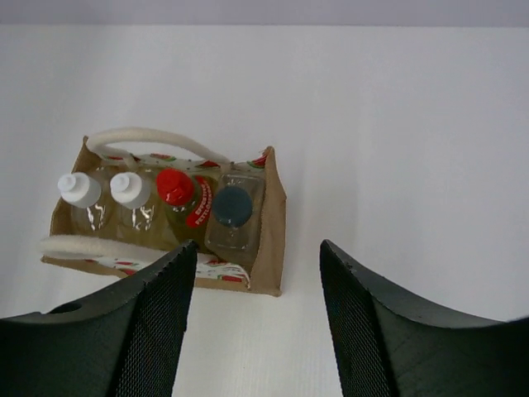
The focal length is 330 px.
**Question:** left or right to line up w/ the red-capped bottle at <186, 194>?
**Answer:** left

**Question:** Advance the TCP 190 millimeters along its approach direction: would it remain short of the red-capped bottle at <186, 194>?
**Answer:** no

**Question:** Would the white loop handle at <127, 134> remain out ahead of the end effector after it moves 170 millimeters forward?
**Answer:** no

**Question:** What lateral offset separates the white loop handle at <127, 134> from the gripper's fingertips, in millimeters?
**Answer:** left by 94 millimeters

